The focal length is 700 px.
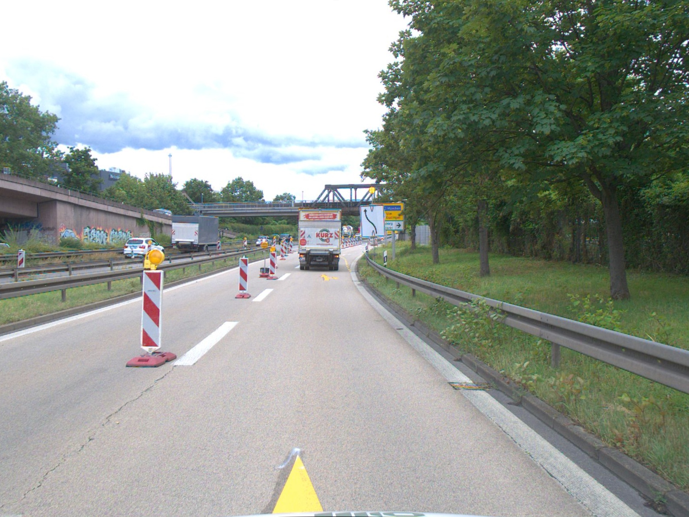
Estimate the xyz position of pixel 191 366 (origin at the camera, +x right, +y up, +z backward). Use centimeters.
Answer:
(-211, -141, -955)

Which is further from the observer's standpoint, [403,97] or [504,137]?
[504,137]

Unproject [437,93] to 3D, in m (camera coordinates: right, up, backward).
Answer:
(1.78, 3.02, -13.35)

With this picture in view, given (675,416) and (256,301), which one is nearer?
(675,416)

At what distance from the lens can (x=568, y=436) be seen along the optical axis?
6076mm

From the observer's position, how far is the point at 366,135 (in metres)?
55.5

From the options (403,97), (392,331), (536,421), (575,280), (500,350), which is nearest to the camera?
(536,421)

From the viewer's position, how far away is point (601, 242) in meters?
27.4

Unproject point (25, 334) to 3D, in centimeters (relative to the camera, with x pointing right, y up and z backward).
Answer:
(-593, -135, -1284)

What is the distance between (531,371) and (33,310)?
38.5 feet

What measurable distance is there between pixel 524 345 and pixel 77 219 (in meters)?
71.3

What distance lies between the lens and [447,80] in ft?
39.6

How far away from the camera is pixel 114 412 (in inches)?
263

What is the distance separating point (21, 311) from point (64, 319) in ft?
2.97

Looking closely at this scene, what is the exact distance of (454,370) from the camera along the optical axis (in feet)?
31.1

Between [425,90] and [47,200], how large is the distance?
6319 centimetres

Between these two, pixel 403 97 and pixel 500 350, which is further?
pixel 403 97

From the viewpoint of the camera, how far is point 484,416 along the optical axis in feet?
22.1

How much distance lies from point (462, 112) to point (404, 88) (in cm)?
353

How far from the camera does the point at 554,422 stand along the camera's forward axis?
6399 millimetres

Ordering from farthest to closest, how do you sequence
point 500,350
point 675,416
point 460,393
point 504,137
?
point 504,137 → point 500,350 → point 460,393 → point 675,416

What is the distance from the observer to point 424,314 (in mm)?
15183

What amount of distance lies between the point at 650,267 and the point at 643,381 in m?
17.1
